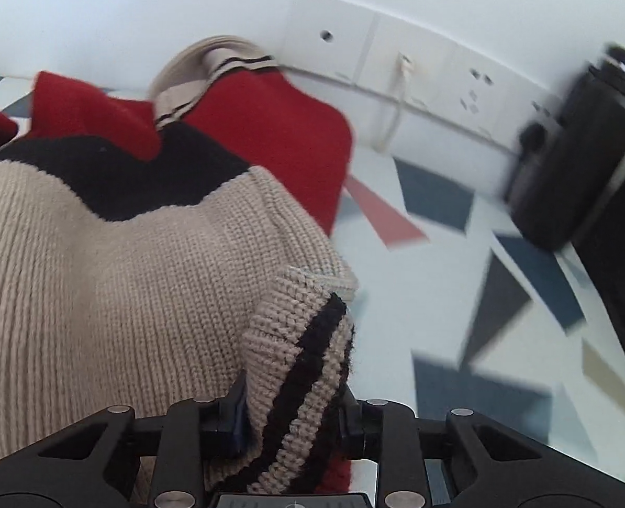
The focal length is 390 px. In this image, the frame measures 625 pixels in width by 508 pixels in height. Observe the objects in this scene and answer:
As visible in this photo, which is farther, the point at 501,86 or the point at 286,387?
the point at 501,86

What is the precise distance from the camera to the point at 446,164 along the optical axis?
1.391 feet

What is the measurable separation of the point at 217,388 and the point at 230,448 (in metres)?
0.042

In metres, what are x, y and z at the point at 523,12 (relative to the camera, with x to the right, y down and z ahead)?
(0.217, -0.250, 0.303)

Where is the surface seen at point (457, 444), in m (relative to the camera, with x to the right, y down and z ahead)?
(0.032, 0.041, 0.075)

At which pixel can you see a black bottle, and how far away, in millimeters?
(586, 137), 315 millimeters

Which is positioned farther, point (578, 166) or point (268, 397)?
point (578, 166)

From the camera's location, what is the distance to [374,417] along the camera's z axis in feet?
0.300

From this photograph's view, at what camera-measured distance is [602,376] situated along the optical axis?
0.254 meters

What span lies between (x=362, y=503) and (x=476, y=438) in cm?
3.3

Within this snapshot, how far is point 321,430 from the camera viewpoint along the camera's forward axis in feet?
0.322

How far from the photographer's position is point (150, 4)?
0.341 meters

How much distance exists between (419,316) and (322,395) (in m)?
0.155

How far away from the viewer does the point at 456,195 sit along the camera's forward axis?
1.323 ft

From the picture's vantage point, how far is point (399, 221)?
321 mm

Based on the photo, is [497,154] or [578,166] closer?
[578,166]

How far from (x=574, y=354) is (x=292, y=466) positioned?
0.918ft

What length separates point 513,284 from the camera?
30.8 centimetres
